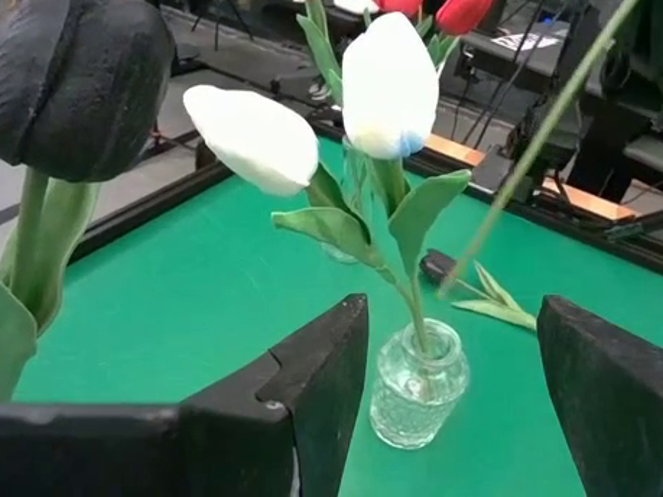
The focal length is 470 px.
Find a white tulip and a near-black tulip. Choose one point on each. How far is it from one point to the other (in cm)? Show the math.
White tulip: at (390, 72), depth: about 14.8 cm
Near-black tulip: at (70, 72), depth: about 9.4 cm
Offset in the image plane: about 6.6 cm
Depth offset = 14.8 - 9.4 = 5.4 cm
Straight-line distance = sqrt(offset in the image plane^2 + depth offset^2) = sqrt(6.6^2 + 5.4^2) = 8.5 cm
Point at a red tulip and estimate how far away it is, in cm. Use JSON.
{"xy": [467, 5], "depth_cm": 35.2}
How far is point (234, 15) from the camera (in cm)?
350.2
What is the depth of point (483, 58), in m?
1.007
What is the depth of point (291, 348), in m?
0.078
